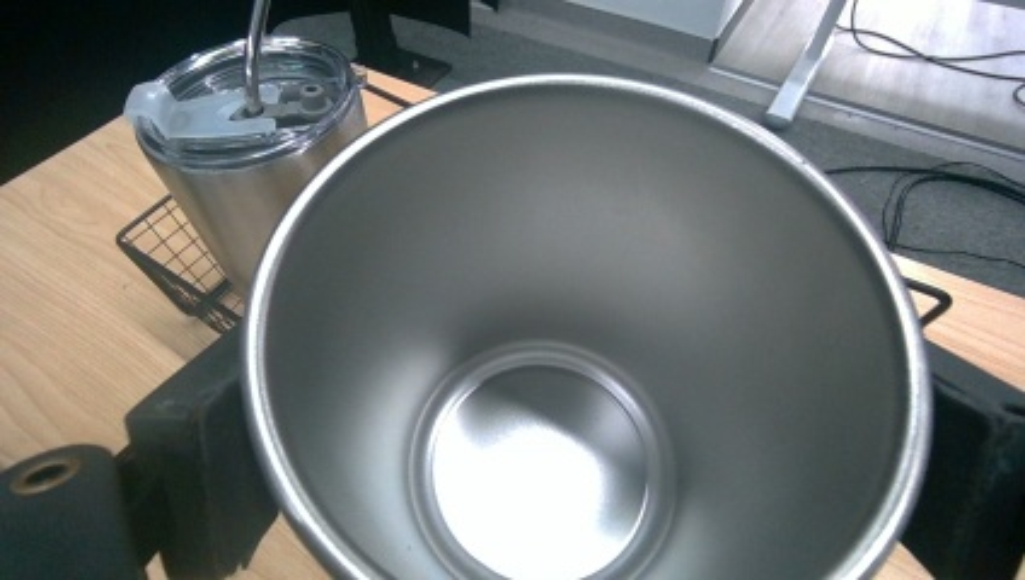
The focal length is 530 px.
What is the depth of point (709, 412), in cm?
9.4
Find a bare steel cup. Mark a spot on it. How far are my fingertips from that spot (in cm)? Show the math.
Where the fingertips would meet: pixel (553, 320), depth: about 11.2 cm
Bare steel cup: pixel (581, 300), depth: about 10.4 cm
Ahead = object depth - fingertip depth = 10.4 - 11.2 = -0.8 cm
Right of the fingertips: about 0.5 cm
Down from the fingertips: about -0.4 cm
Distance = sqrt(ahead^2 + right^2 + down^2) = sqrt((-0.8)^2 + 0.5^2 + (-0.4)^2) = 1.0 cm
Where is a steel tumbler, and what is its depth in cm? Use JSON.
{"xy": [250, 141], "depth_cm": 19.8}
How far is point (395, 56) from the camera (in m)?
1.541
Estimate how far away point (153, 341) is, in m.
0.337
